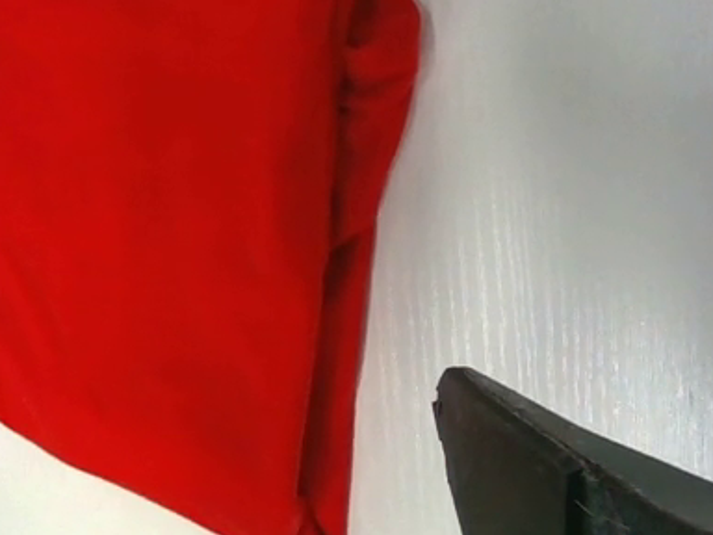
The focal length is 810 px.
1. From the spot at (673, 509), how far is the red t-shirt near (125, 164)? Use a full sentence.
The real-world distance between the spot at (673, 509) and the red t-shirt near (125, 164) is approximately 249 millimeters.
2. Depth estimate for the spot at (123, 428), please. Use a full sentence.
The estimated depth of the spot at (123, 428) from the camera is 326 millimeters.
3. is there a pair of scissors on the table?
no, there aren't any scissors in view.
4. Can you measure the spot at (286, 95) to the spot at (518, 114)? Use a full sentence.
In the real scene, the spot at (286, 95) and the spot at (518, 114) are separated by 71 millimeters, point to point.
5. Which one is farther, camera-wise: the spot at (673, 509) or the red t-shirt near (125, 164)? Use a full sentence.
In this photo, of the spot at (673, 509) and the red t-shirt near (125, 164), the more distant one is the red t-shirt near (125, 164).
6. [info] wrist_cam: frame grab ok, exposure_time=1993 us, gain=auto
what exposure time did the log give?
1993 us
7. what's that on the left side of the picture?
folded red cloth
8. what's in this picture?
a piece of folded red fabric lies on a pale surface with faint wood-like grain, with a dark gripper part poking in at the lower right.
